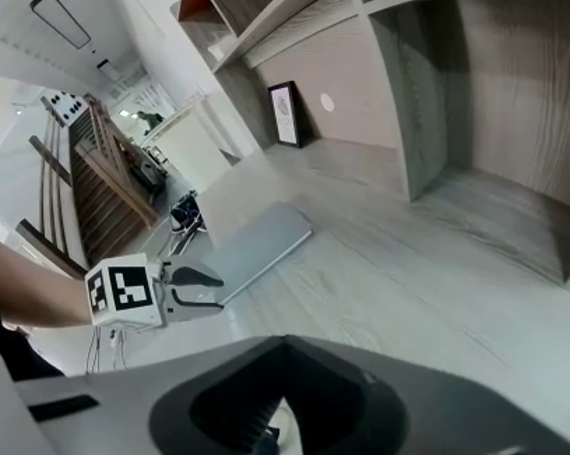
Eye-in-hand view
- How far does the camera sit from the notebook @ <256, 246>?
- around 41.4 cm
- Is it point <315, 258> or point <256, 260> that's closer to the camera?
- point <315, 258>
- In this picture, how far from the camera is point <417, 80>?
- around 21.2 cm
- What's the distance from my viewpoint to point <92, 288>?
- around 19.6 cm
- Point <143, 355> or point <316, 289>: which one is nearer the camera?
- point <316, 289>
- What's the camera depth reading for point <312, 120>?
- around 60.8 cm
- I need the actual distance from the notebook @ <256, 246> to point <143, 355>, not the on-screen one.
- around 113.9 cm
